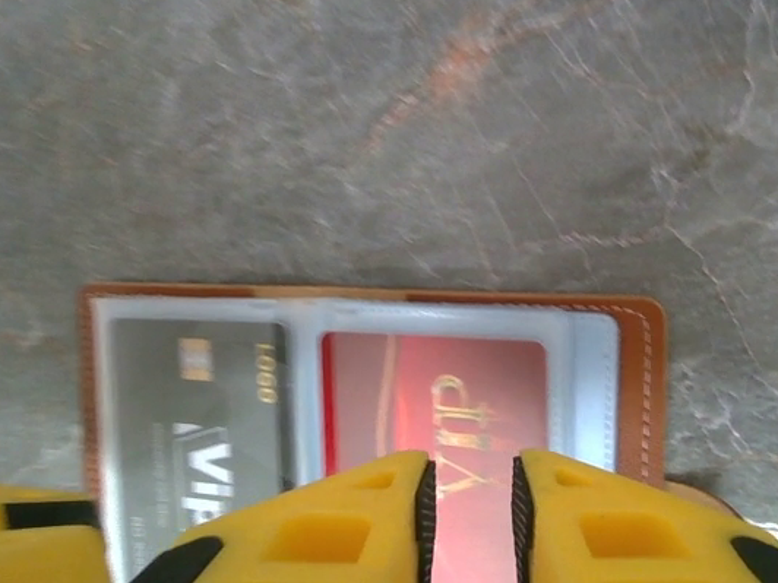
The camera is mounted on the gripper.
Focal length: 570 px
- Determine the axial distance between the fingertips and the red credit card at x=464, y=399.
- Roughly 3.2 centimetres ahead of the tips.
